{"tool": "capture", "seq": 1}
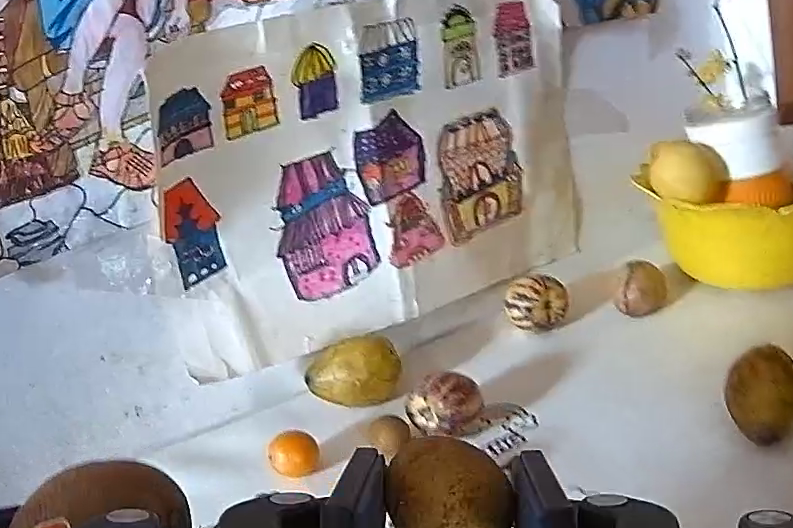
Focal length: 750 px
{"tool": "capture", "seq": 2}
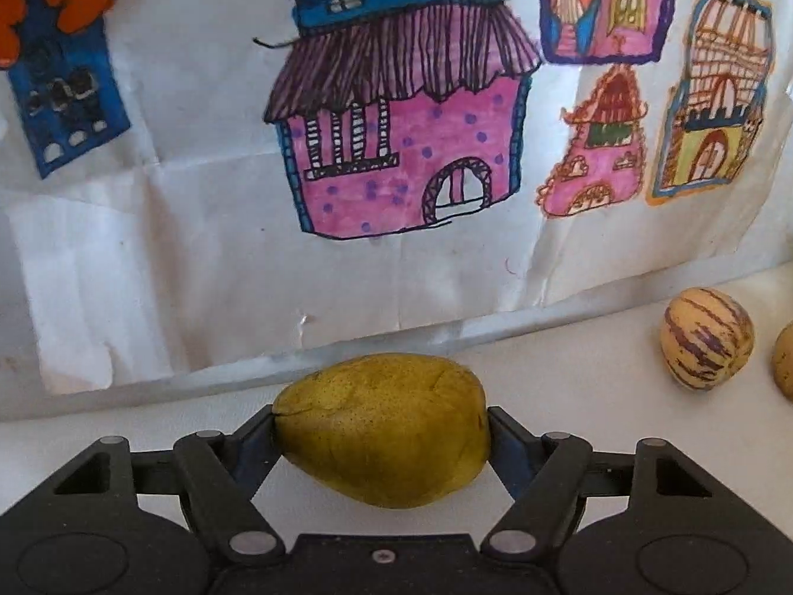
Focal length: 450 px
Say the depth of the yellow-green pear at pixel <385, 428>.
Roughly 4.4 in.
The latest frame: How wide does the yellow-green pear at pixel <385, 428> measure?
Roughly 2.4 in.
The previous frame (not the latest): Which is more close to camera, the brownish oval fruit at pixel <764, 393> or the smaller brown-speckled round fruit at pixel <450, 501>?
The smaller brown-speckled round fruit.
